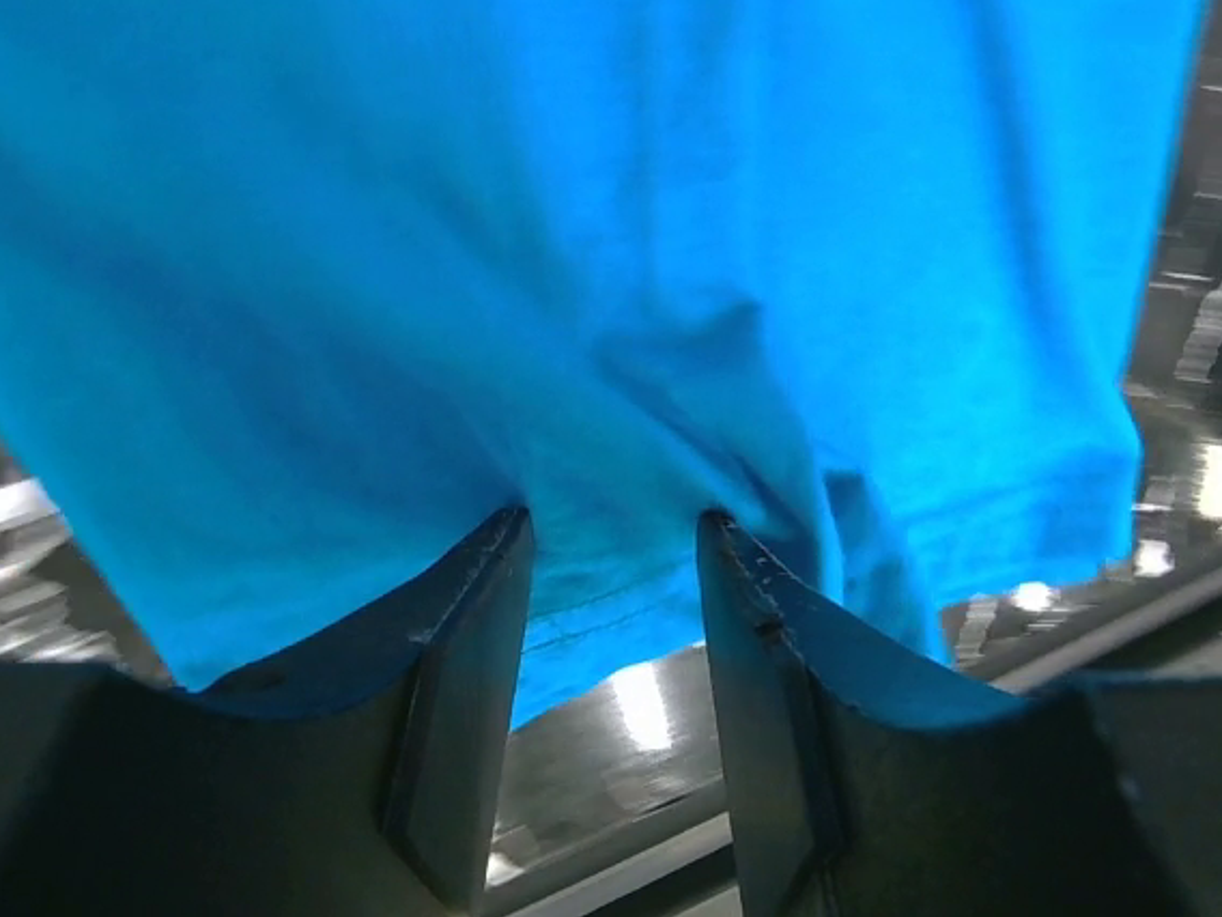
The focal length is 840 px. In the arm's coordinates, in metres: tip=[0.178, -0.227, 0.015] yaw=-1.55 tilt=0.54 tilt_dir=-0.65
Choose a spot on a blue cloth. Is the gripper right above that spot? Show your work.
Blue cloth: at (353, 227)
Where the gripper would land: (602, 529)
Error right in the picture ≈ -0.037 m
Error up in the picture ≈ 0.057 m
Picture right, in the arm's axes = (cos(yaw), sin(yaw)) = (cos(-1.55), sin(-1.55)) = (0.021, -1.000)
Picture up, in the arm's axes = (-sin(yaw), cos(yaw)) = (1.000, 0.021)
Move = error right * picture right + error up * picture up = -0.037 * (0.021, -1.000) + 0.057 * (1.000, 0.021) = (0.056, 0.038) m
Goal = tip + move = (0.178, -0.227) + (0.056, 0.038) = (0.234, -0.189) m
Length of the move = sqrt(0.056^2 + 0.038^2) = 0.068 m
Lined up (within 0.02 m)? 0.068 >= 0.02, so no
